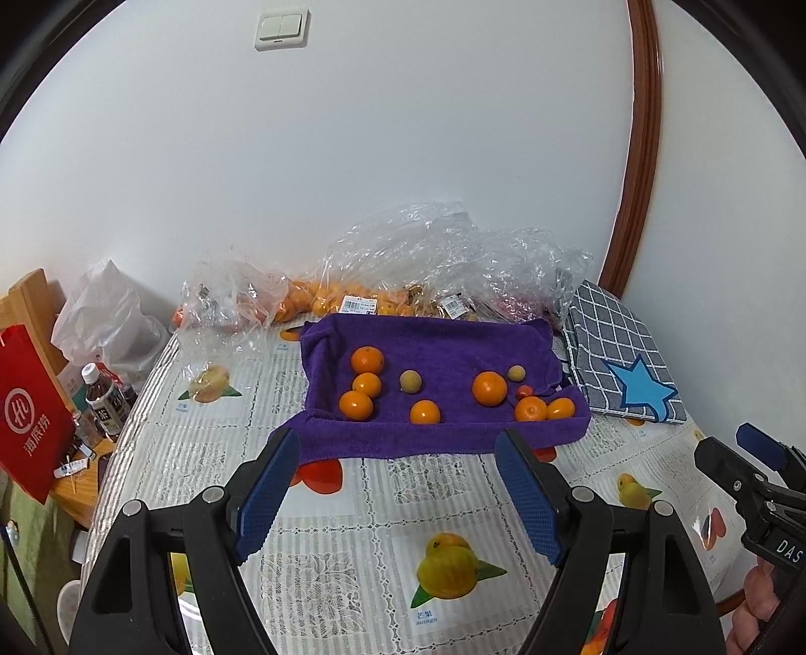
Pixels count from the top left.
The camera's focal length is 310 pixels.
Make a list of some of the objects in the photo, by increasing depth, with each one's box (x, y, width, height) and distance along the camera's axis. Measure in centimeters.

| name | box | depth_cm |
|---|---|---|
| orange fruit | [410, 400, 31, 24] | 31.8 |
| orange fruit | [339, 390, 34, 31] | 32.2 |
| orange fruit | [514, 396, 33, 25] | 33.1 |
| orange fruit | [547, 398, 28, 21] | 34.0 |
| orange fruit | [352, 372, 30, 27] | 35.1 |
| orange fruit | [472, 371, 35, 36] | 35.6 |
| small round beige fruit | [399, 370, 23, 24] | 36.9 |
| orange fruit | [351, 346, 34, 29] | 38.1 |
| clear plastic bag | [177, 261, 112, 134] | 39.9 |
| small round beige fruit | [507, 365, 19, 17] | 40.4 |
| purple towel | [286, 314, 305, 150] | 43.7 |
| checkered cloth bag | [563, 281, 123, 142] | 44.3 |
| orange fruit | [377, 301, 19, 15] | 49.0 |
| orange fruit | [312, 296, 16, 21] | 49.8 |
| clear plastic bag | [308, 203, 283, 123] | 53.2 |

